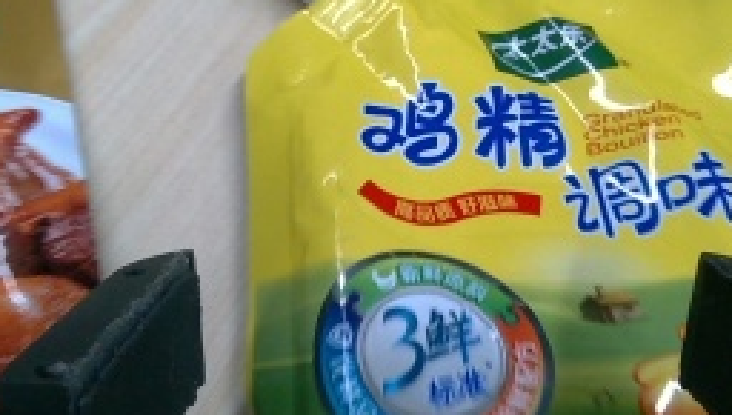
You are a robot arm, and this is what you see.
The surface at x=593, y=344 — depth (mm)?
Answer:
The surface at x=593, y=344 sits about 109 mm away.
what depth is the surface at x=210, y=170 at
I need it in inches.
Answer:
Approximately 5.8 in.
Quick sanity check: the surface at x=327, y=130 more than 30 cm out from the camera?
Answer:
No.
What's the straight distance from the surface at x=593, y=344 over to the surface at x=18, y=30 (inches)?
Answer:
It comes to 5.9 in.
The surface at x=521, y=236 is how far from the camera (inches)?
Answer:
It's roughly 4.8 in from the lens.
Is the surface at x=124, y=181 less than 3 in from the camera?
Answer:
No.
